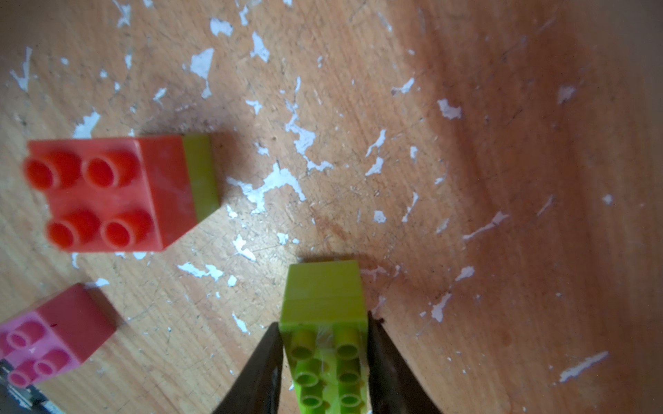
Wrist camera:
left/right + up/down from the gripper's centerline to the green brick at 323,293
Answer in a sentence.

The end effector points straight at the green brick at 323,293 after shifting 0.001 m left and 0.017 m up.

